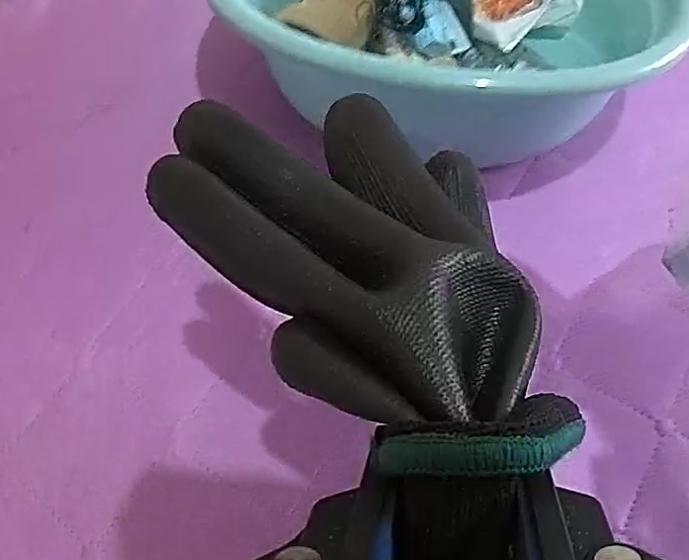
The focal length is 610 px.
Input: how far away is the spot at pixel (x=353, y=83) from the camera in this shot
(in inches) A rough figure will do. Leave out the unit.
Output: 9
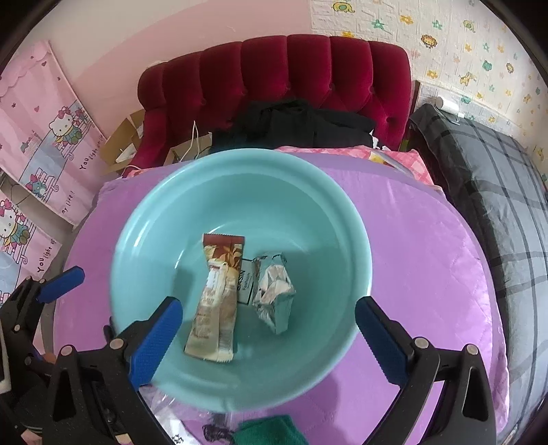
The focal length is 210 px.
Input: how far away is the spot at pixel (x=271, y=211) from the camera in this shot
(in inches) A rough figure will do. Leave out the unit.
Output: 11
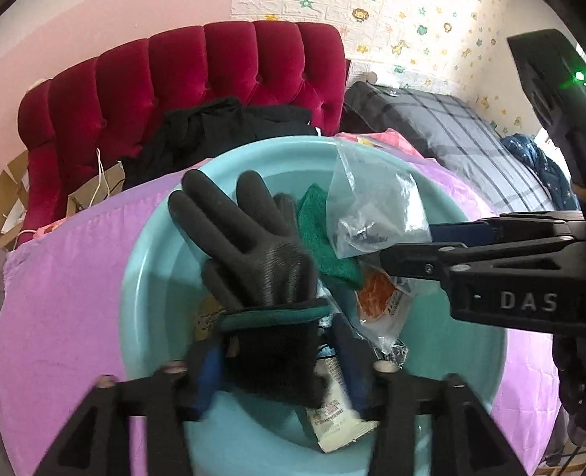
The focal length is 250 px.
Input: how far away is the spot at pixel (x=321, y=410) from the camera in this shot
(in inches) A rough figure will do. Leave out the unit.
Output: 5
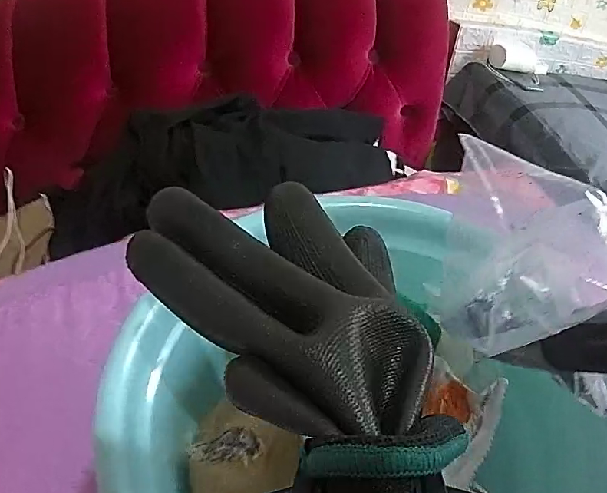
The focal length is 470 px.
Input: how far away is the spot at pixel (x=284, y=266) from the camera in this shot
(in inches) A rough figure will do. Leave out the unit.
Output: 5
